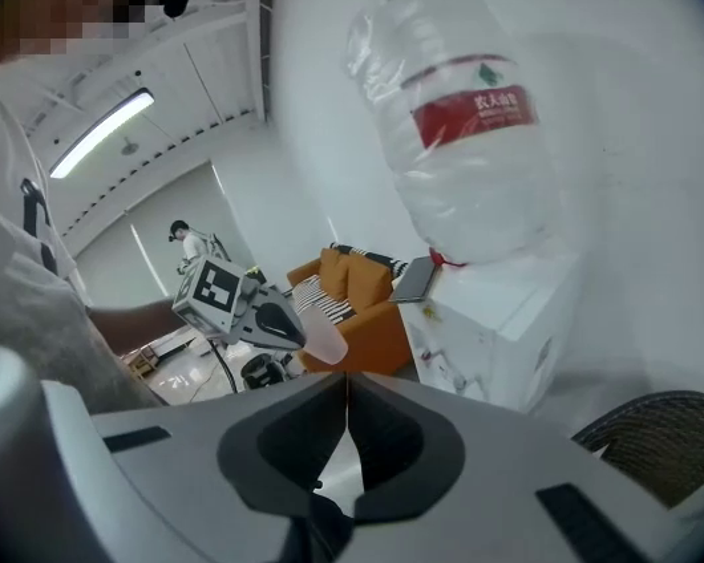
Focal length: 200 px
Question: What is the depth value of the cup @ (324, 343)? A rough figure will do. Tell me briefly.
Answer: The cup @ (324, 343) sits about 0.34 m away.

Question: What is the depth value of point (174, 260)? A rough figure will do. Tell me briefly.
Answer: Point (174, 260) sits about 2.47 m away.

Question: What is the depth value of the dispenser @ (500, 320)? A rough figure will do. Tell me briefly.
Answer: The dispenser @ (500, 320) sits about 0.23 m away.

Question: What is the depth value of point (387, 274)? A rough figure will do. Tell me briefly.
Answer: Point (387, 274) sits about 1.00 m away.

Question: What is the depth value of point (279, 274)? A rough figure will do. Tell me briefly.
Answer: Point (279, 274) sits about 2.87 m away.

